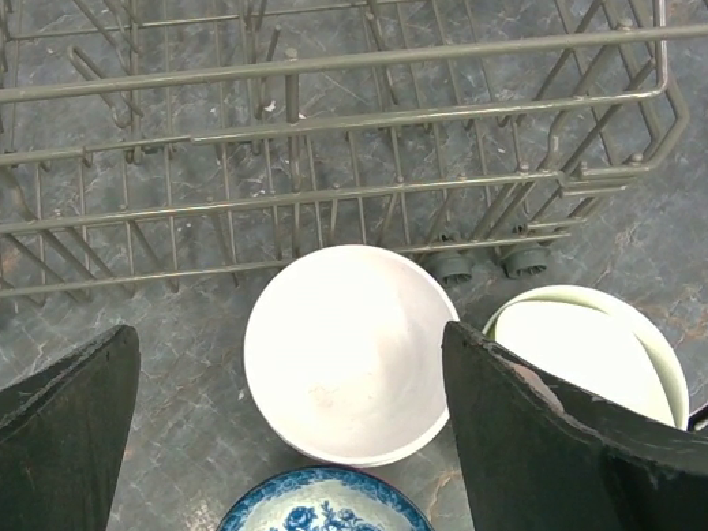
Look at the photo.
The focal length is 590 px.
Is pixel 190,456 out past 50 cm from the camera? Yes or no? No.
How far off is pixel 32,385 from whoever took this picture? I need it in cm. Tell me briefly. Looking through the camera, pixel 32,385 is about 9.8 cm away.
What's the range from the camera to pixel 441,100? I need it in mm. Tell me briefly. The camera is separated from pixel 441,100 by 480 mm.
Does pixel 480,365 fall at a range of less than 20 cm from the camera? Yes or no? Yes.
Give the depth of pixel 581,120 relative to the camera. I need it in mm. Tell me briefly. Relative to the camera, pixel 581,120 sits at a depth of 482 mm.
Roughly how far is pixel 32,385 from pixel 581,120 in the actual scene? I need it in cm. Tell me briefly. The direct distance between pixel 32,385 and pixel 581,120 works out to 46.9 cm.
